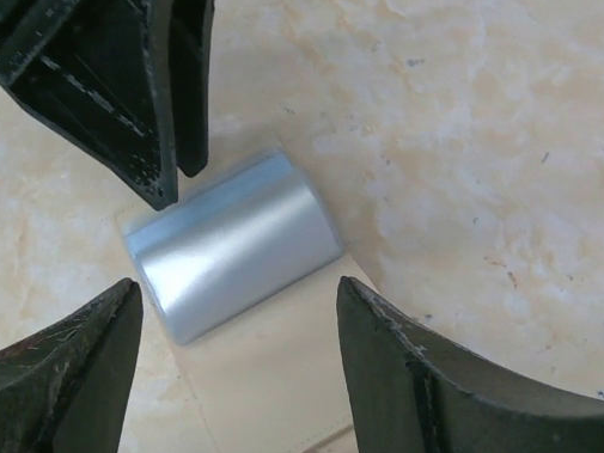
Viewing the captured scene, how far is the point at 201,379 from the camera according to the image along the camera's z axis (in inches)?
10.10

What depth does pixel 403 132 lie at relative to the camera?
300 millimetres

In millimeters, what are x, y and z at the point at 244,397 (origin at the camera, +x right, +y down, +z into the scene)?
(-29, 84, 254)

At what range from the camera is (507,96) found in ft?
1.009

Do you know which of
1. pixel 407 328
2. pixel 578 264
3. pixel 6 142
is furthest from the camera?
pixel 6 142

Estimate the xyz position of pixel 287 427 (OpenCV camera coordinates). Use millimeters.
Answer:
(-8, 97, 250)

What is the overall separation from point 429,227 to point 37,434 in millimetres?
237

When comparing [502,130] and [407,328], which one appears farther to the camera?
[502,130]

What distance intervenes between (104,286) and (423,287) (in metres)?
0.169

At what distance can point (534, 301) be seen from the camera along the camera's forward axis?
0.271 m

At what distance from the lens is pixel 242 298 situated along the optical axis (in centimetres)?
25.9

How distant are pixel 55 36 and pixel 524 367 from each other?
25.1 centimetres

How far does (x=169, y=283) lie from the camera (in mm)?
248

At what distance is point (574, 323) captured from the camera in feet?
0.878

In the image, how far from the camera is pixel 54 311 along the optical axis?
267 mm

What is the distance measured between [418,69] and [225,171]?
0.425 ft

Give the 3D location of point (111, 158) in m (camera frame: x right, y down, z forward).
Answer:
(-0.080, -0.028, 0.209)

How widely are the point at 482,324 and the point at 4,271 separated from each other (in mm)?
257

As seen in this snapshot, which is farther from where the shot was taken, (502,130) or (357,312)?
(502,130)

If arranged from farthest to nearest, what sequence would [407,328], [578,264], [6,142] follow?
[6,142] → [578,264] → [407,328]

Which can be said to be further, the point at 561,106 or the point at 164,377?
the point at 561,106

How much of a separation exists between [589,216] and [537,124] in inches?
2.27

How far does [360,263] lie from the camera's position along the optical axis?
0.906 ft
